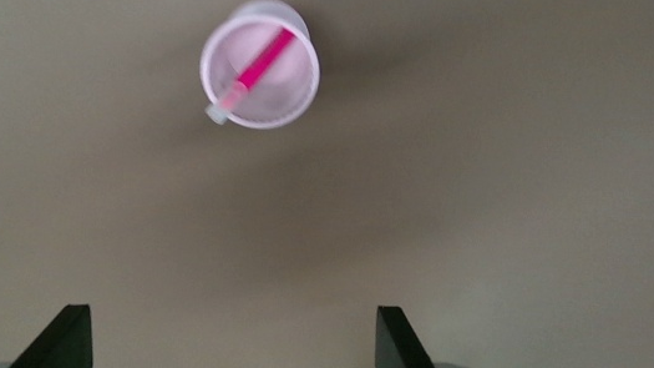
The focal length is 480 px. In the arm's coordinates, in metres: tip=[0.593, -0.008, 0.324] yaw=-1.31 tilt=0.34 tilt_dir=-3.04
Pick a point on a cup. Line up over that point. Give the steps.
Cup: at (290, 92)
Going straight down, the gripper lands at: (272, 69)
Offset right in the picture ≈ 0.017 m
Offset up in the picture ≈ -0.018 m
Picture right, in the arm's axes = (cos(yaw), sin(yaw)) = (cos(-1.31), sin(-1.31)) = (0.258, -0.966)
Picture up, in the arm's axes = (-sin(yaw), cos(yaw)) = (0.966, 0.258)
Move = offset right × picture right + offset up × picture up = 0.017 × (0.258, -0.966) + (-0.018) × (0.966, 0.258) = (-0.013, -0.021) m
Goal = tip + move = (0.593, -0.008) + (-0.013, -0.021) = (0.580, -0.029) m
Length of the move = √((-0.013)² + (-0.021)²) = 0.025 m
Already lined up (within 0.02 m)? 0.025 ≥ 0.02, so no
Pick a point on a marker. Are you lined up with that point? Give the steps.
Marker: at (260, 65)
Going straight down, the gripper lands at: (272, 69)
Offset right in the picture ≈ -0.009 m
Offset up in the picture ≈ 0.011 m
Picture right, in the arm's axes = (cos(yaw), sin(yaw)) = (cos(-1.31), sin(-1.31)) = (0.258, -0.966)
Picture up, in the arm's axes = (-sin(yaw), cos(yaw)) = (0.966, 0.258)
Move = offset right × picture right + offset up × picture up = -0.009 × (0.258, -0.966) + 0.011 × (0.966, 0.258) = (0.008, 0.012) m
Goal = tip + move = (0.593, -0.008) + (0.008, 0.012) = (0.601, 0.004) m
Length of the move = √(0.008² + 0.012²) = 0.014 m
Lined up (within 0.02 m)? 0.014 < 0.02, so yes
